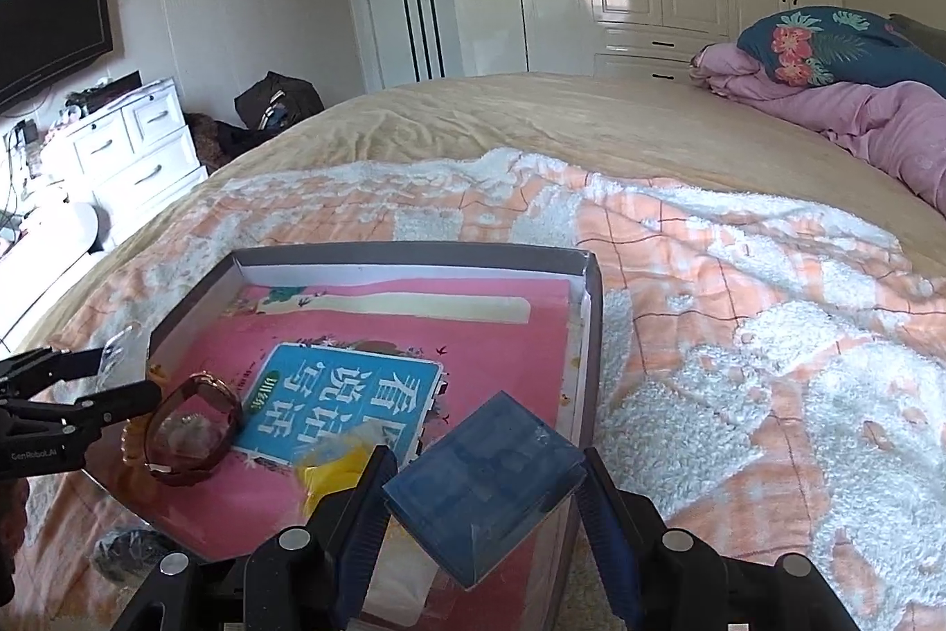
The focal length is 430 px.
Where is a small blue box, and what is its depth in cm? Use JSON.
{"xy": [483, 485], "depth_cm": 9.3}
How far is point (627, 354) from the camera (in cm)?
23.6
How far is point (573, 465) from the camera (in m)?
0.096
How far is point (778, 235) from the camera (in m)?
0.322
